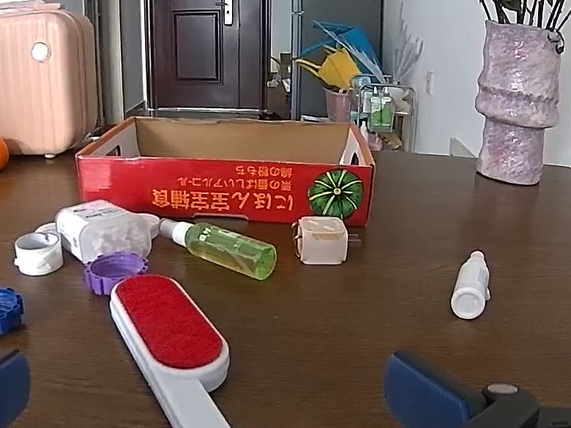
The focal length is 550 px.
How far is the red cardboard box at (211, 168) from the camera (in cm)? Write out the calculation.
Real size ≈ 32.7 cm
Opposite edges: (76, 163), (373, 175)
Size in the image = √((373 − 76)² + (175 − 163)²) = 297 px
Depth = focal length × real size / size in the image = 550 × 32.7 / 297 = 60.6 cm
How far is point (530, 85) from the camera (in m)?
0.668
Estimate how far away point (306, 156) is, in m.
0.790
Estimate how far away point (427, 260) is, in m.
0.505
